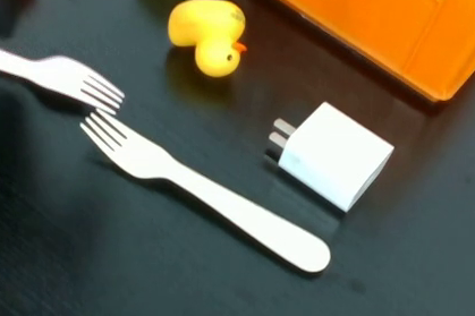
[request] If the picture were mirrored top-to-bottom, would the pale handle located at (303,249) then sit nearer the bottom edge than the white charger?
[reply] No
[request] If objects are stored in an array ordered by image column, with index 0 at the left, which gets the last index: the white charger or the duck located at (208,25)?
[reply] The white charger
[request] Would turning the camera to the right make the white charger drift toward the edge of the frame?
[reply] No
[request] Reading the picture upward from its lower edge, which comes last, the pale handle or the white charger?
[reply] The white charger
